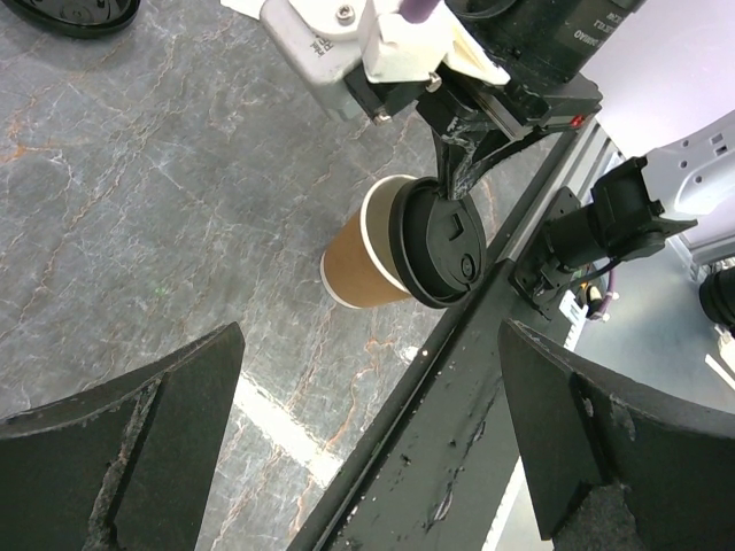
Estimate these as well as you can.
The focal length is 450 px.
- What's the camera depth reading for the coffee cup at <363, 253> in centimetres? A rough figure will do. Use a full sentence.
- The coffee cup at <363, 253> is at a depth of 30cm.
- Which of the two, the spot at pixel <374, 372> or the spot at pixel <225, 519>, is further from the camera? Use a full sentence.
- Of the pair the spot at pixel <374, 372> and the spot at pixel <225, 519>, the one farther out is the spot at pixel <374, 372>.
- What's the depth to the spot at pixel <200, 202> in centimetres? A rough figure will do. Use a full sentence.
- The distance from the camera to the spot at pixel <200, 202> is 33cm.
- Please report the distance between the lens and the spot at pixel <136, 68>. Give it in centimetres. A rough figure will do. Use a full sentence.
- From the look of it, the spot at pixel <136, 68> is 33cm from the camera.
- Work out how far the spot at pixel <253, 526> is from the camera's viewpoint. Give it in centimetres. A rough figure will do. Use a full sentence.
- The estimated depth of the spot at pixel <253, 526> from the camera is 28cm.
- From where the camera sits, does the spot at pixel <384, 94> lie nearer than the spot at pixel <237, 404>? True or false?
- True
